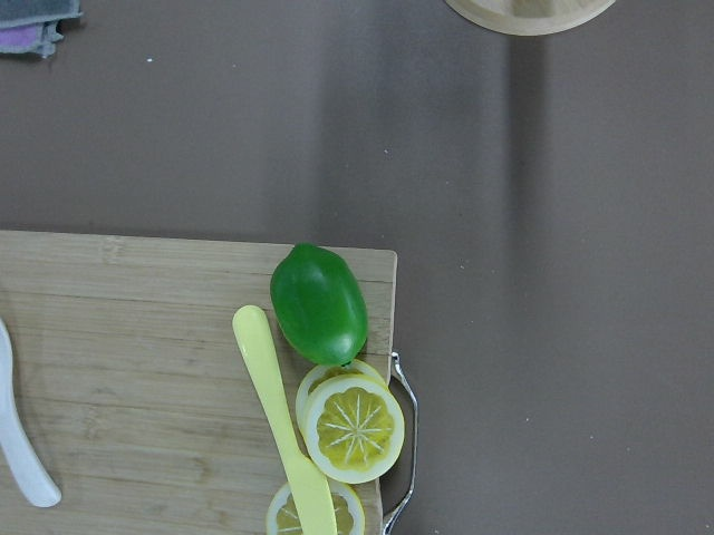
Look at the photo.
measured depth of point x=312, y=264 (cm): 28.1
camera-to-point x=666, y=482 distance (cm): 30.6
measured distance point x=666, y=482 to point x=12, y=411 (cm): 39.9
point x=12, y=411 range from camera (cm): 31.8
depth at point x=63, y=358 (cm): 33.5
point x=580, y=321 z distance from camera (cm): 32.0
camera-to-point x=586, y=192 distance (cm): 32.8
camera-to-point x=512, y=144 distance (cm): 33.6
